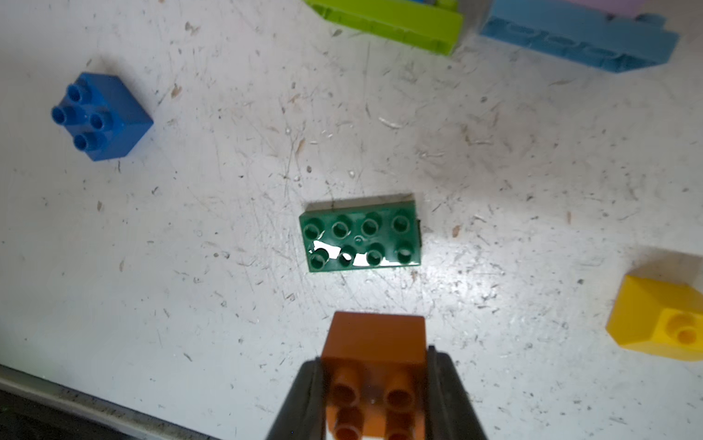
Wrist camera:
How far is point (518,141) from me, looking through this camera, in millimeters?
148 mm
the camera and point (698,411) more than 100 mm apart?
yes
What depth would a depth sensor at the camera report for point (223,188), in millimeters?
187 mm
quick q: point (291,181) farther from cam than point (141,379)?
no
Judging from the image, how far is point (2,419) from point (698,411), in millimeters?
486 mm
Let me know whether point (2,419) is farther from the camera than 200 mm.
yes
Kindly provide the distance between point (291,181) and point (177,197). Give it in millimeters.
74 mm
